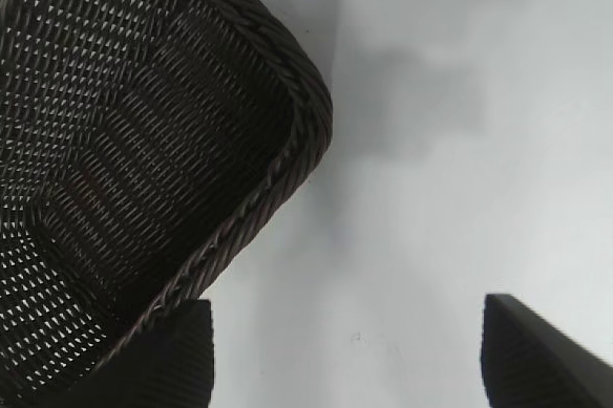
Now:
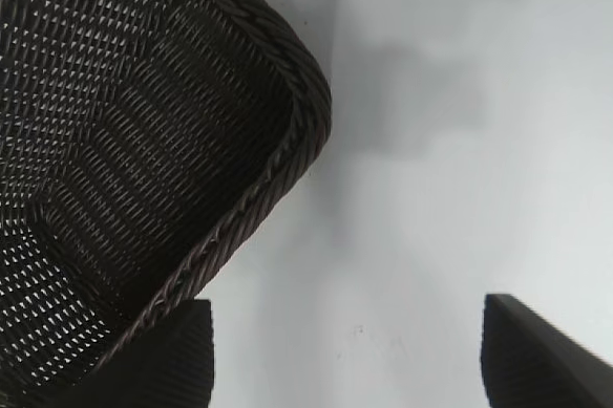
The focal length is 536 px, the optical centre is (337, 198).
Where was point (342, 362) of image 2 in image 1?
[340, 368]
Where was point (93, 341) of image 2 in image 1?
[90, 345]
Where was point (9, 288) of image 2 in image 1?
[6, 292]
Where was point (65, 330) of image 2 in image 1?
[62, 334]
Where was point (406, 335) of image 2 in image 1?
[404, 341]
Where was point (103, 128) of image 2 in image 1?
[103, 132]
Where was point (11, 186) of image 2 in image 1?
[10, 189]
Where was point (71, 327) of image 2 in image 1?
[68, 331]
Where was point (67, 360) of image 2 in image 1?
[63, 364]
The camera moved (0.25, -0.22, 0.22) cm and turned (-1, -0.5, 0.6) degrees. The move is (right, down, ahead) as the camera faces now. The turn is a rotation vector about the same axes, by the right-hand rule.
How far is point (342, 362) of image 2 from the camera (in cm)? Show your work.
Match in image 1: (340, 368)
Lens distortion: small
With the camera's turn undone = (340, 368) rotated by (1, 0.5, -0.6) degrees = (346, 358)
Disparity in x = 346 − 342 = 4 px, too small to triangulate
Estimated depth ≈ 32.3 cm
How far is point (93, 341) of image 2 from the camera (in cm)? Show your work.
Match in image 1: (90, 345)
Lens distortion: small
With the camera's turn undone = (90, 345) rotated by (1, 0.5, -0.6) degrees = (98, 337)
Disparity in x = 98 − 93 = 5 px, too small to triangulate
Estimated depth ≈ 37.4 cm
